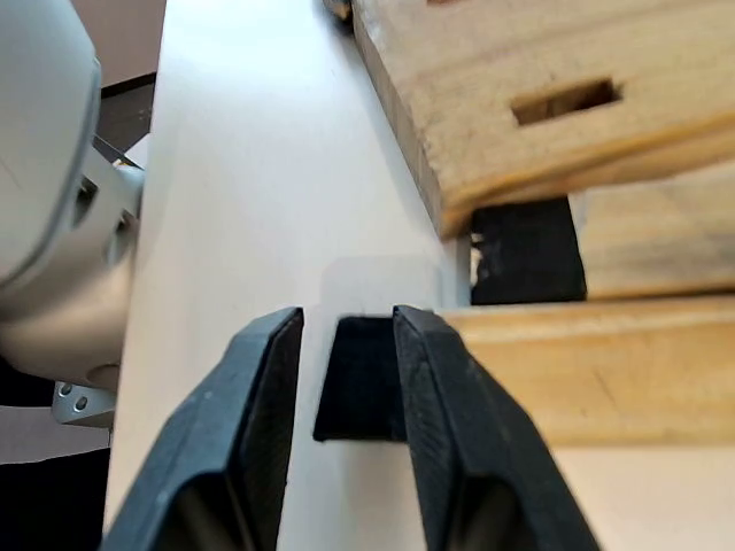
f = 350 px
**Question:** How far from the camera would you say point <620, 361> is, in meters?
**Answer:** It's about 0.09 m away.

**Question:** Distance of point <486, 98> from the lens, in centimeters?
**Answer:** It's about 11 cm away.

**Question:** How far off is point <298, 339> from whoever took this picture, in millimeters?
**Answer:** Somewhere near 94 mm.

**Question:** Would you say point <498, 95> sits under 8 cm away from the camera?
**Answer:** no

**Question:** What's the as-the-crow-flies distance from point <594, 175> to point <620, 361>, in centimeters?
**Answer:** I get 6 cm.

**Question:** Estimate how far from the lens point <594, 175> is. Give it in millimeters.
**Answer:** Looks like 106 mm.

